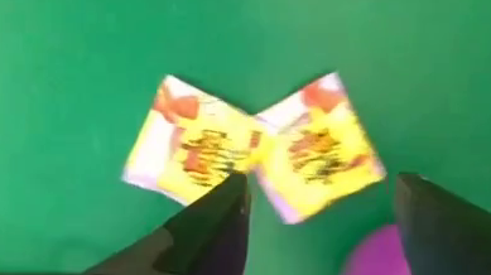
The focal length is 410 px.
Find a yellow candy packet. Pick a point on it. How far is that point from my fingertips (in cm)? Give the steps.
Where the fingertips would meet: pixel (328, 193), depth ≈ 11.0 cm
Yellow candy packet: pixel (319, 164), depth ≈ 28.4 cm
Ahead = object depth − fingertip depth = 28.4 − 11.0 = 17.4 cm
Right of the fingertips ≈ 1.0 cm
Down from the fingertips ≈ 1.0 cm
Total distance = √(ahead² + right² + down²) = √(17.4² + 1.0² + 1.0²) = 17.5 cm
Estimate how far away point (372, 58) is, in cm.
27.6
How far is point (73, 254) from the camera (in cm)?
29.3
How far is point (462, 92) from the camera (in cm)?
28.8
